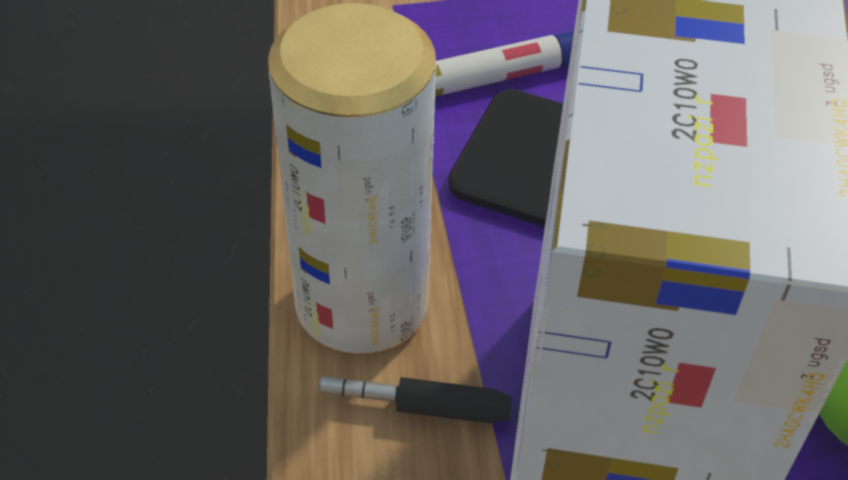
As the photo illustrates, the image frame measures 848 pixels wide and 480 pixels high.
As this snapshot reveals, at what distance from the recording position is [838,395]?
0.393 m

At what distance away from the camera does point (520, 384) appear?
437mm

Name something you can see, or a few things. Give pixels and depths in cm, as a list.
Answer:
- plug [428,398]: 41.8 cm

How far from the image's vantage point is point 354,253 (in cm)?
39.4

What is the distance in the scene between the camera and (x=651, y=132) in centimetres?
22.6

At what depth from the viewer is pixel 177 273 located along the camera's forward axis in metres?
1.683

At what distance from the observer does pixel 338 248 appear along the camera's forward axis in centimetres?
39.3

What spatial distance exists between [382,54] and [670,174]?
0.158 metres

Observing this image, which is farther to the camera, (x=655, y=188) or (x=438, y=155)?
(x=438, y=155)

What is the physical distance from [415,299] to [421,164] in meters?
0.071

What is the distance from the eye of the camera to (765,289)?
0.670 ft

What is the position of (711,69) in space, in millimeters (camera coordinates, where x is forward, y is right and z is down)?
(238, 60, -36)

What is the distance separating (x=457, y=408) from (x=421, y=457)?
0.072 feet

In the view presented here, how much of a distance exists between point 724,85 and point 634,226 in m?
0.045

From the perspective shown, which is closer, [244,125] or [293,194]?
[293,194]

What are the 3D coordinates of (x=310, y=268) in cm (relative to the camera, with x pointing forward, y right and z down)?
(41.0, -4.1, 1.0)

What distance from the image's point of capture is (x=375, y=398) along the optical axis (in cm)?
42.4

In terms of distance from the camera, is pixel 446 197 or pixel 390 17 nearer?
pixel 390 17
